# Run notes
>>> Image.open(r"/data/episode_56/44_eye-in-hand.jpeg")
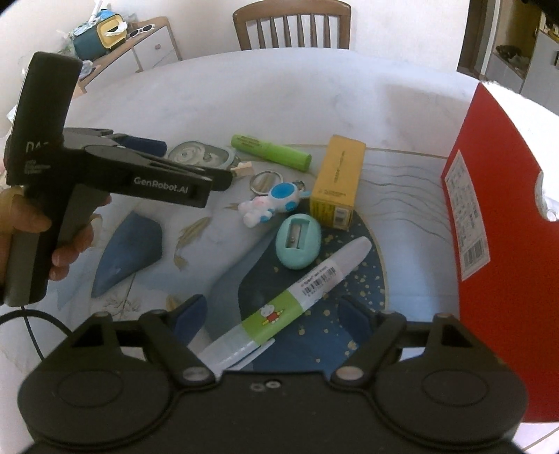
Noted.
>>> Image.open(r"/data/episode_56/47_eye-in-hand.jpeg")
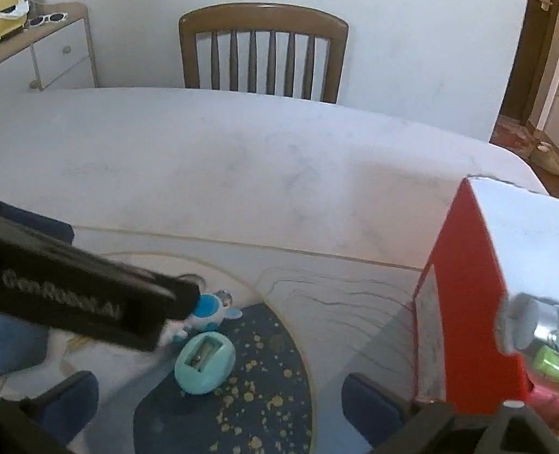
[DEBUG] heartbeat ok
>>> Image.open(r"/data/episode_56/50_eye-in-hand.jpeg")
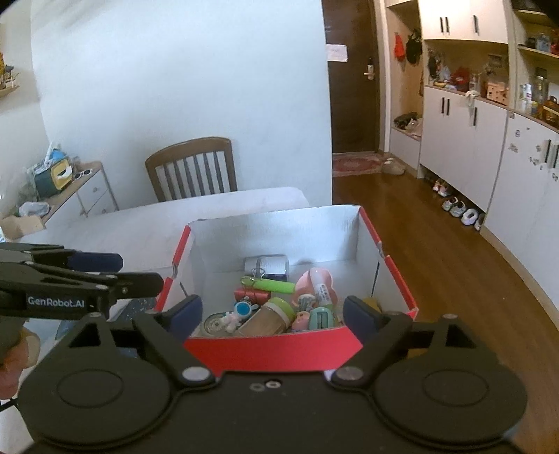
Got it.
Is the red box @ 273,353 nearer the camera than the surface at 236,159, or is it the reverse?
The red box @ 273,353.
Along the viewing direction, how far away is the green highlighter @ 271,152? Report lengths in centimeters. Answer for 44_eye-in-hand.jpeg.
23.0 cm.
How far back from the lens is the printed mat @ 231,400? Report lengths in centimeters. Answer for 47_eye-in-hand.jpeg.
21.7 cm.
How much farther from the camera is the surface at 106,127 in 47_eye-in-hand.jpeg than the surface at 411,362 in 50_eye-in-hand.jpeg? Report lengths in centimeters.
39.9 cm.
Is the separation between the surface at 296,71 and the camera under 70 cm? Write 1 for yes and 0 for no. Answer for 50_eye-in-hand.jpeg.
0
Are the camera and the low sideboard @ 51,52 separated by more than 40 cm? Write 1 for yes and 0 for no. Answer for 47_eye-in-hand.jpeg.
1
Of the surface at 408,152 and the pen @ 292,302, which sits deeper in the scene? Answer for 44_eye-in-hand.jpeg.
The surface at 408,152.
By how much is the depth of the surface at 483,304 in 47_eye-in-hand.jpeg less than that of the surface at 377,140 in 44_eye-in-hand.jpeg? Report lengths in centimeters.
7.3 cm.
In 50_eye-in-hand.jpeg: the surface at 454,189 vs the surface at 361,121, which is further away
The surface at 361,121.
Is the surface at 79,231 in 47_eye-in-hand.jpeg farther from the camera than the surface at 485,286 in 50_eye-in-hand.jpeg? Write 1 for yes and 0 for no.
0
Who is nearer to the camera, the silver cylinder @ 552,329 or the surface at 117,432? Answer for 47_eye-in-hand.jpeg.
The surface at 117,432.
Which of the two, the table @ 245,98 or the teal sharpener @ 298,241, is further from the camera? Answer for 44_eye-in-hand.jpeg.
The table.
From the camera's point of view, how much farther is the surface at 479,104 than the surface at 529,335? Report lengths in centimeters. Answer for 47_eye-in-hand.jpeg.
88.8 cm.
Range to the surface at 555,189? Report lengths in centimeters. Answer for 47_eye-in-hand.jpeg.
203.0 cm.
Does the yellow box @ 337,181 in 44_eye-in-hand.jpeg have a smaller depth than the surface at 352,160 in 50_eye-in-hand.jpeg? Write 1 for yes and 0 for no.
1
